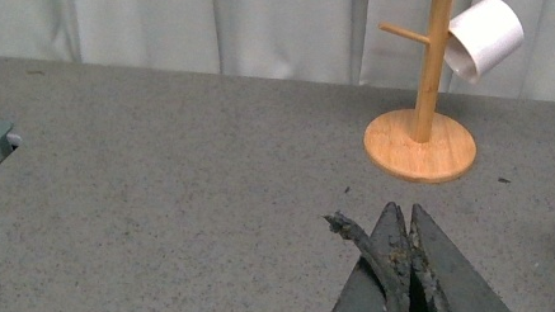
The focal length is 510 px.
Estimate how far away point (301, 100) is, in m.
0.67
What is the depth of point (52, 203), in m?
0.49
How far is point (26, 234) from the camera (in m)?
0.45
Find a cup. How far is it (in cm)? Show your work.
Pixel: (487, 32)
Edge pixels: (449, 63), (512, 10)
Apparent span = √((512 − 449)² + (63 − 10)²) = 82 px
True span ≈ 8.9 cm
Distance = focal length × true span ÷ apparent span = 510 × 8.9 ÷ 82 = 55.4 cm
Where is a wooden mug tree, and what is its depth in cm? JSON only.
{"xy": [417, 145], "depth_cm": 58.5}
